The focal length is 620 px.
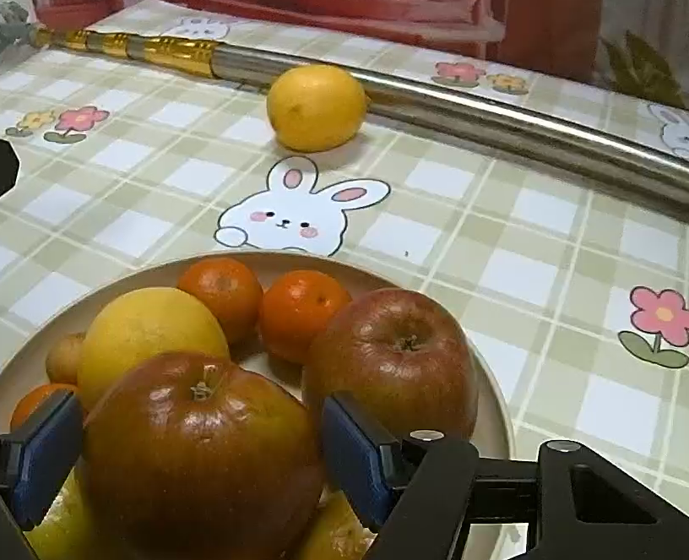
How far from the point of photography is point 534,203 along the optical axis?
14.25 inches

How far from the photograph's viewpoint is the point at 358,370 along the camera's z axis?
0.196 metres

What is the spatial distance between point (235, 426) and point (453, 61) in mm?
471

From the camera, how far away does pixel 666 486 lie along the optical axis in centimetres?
22.6

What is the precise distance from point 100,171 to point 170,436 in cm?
32.0

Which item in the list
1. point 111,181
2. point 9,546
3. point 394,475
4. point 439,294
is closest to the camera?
point 9,546

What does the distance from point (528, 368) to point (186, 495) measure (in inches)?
7.66

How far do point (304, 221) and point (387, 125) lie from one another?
11.8 centimetres

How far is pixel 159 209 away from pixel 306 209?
88mm

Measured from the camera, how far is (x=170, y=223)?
35.1 centimetres

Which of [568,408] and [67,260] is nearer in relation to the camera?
[568,408]

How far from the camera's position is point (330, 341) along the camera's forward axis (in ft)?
0.682

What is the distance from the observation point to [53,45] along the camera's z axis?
56.7 cm

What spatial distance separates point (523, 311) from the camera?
0.299m

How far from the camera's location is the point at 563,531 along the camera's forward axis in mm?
72

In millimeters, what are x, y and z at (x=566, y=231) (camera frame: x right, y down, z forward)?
(127, -26, 342)

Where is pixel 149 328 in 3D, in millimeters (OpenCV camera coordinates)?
(-68, 17, 216)

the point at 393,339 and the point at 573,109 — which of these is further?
the point at 573,109

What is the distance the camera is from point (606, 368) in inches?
10.71

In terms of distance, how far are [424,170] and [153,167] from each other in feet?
0.573

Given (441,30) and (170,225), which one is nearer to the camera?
(170,225)

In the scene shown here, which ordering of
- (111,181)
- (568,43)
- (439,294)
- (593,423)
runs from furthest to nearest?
(568,43) → (111,181) → (439,294) → (593,423)

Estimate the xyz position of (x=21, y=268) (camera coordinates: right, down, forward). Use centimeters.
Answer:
(-17.9, -0.6, 31.9)
